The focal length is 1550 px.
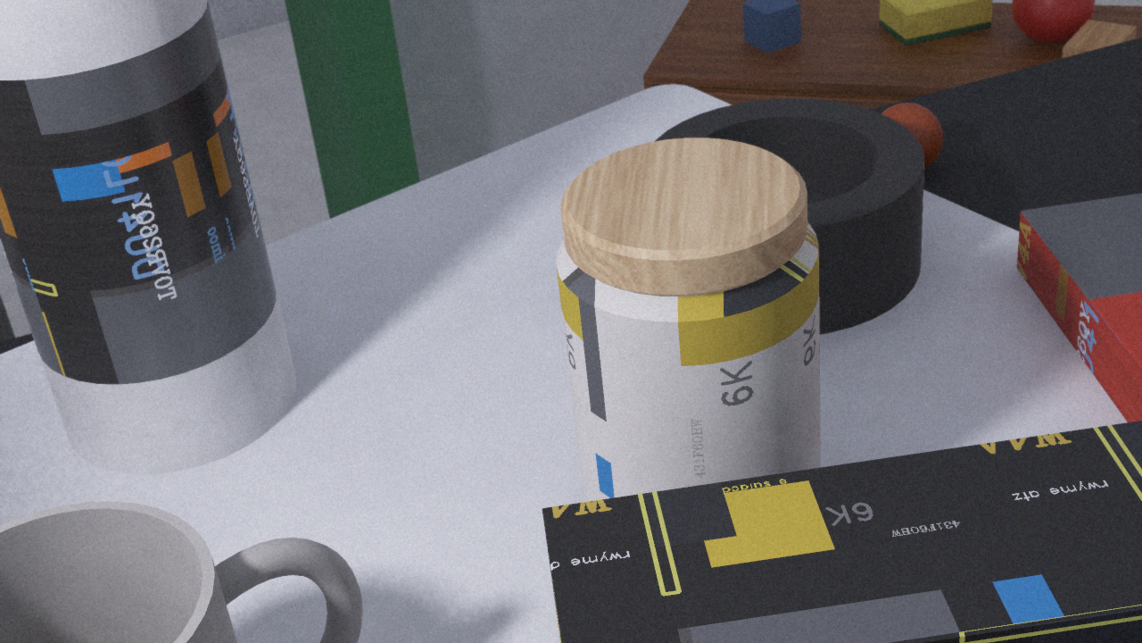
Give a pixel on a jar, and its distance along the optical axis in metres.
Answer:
(690, 317), 0.429 metres

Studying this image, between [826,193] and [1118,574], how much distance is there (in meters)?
0.31

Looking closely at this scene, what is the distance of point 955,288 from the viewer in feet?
2.00

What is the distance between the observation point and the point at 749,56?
65.61 inches

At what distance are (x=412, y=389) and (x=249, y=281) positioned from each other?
3.06 inches

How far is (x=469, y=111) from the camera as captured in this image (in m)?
2.16

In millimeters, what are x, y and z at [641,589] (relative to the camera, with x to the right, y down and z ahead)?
(17, 66, 381)

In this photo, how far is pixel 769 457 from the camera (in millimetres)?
461

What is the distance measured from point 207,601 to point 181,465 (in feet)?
0.63

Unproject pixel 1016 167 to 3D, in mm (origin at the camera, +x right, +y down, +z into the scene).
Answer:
(198, -68, 689)

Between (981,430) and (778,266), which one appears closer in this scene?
(778,266)

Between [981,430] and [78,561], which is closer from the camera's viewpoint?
[78,561]

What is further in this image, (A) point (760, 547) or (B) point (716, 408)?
(B) point (716, 408)

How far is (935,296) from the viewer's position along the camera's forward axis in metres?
0.61

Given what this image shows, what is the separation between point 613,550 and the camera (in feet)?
1.29

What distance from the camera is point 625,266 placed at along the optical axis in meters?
0.43

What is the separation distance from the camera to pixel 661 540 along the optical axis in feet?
1.30
